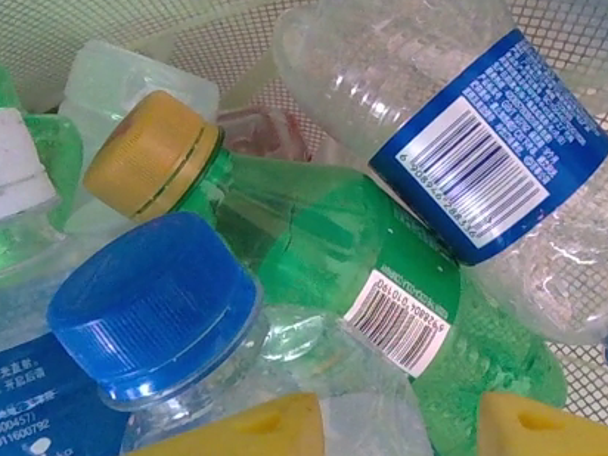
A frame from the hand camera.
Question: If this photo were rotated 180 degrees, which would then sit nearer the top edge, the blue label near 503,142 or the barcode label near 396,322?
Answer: The barcode label

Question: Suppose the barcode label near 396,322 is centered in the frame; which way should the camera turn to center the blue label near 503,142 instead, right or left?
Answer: Right

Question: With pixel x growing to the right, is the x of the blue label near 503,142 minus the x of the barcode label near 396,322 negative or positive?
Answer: Positive

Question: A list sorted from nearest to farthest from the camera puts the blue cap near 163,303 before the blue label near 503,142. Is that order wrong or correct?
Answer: Correct

